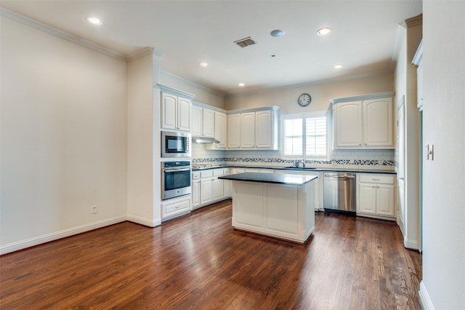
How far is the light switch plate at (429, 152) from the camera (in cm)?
178.7
